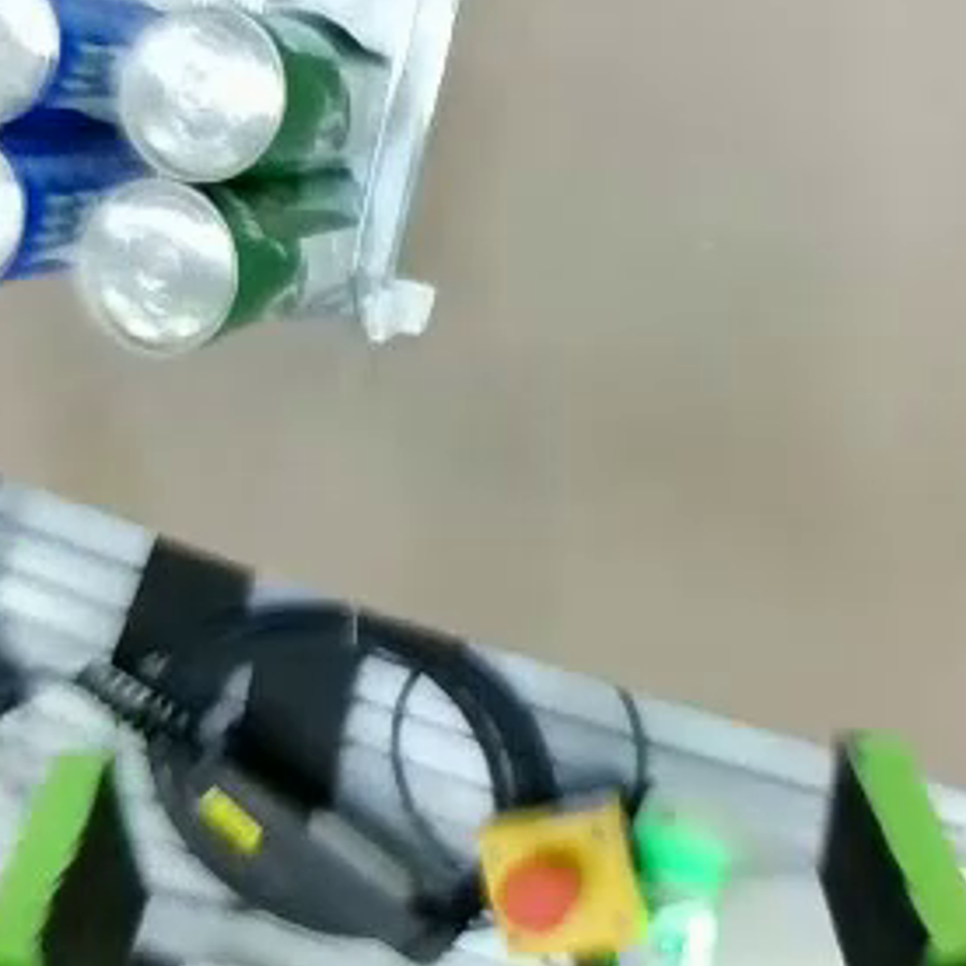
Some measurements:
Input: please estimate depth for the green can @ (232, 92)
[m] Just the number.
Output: 0.344
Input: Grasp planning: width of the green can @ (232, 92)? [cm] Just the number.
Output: 4.6
